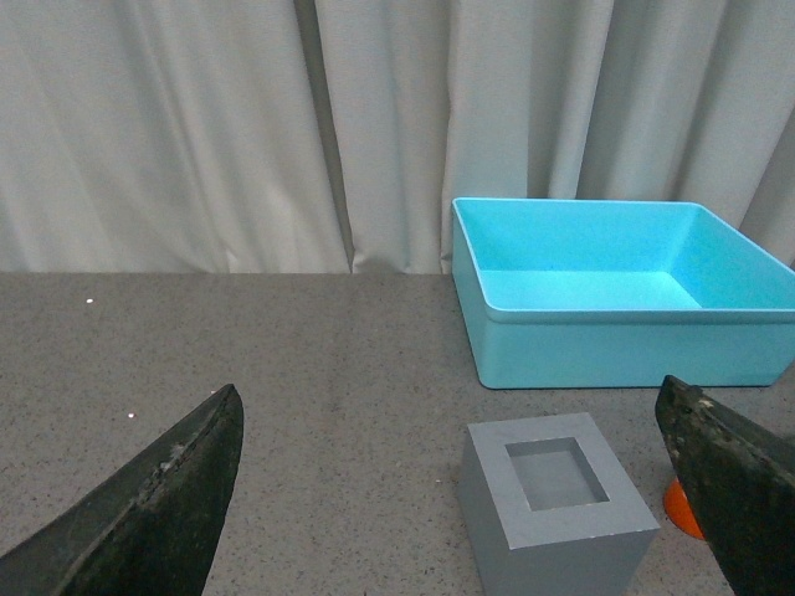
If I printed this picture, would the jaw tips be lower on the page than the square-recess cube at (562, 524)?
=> No.
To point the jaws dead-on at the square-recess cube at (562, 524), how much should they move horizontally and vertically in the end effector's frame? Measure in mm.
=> In the gripper's frame, pointing the fingers straight at the square-recess cube at (562, 524) calls for a shift of 84 mm to the right and 182 mm down.
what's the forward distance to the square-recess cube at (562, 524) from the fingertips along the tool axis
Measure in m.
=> Roughly 0.102 m.
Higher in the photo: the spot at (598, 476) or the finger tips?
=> The finger tips are higher in the photo.
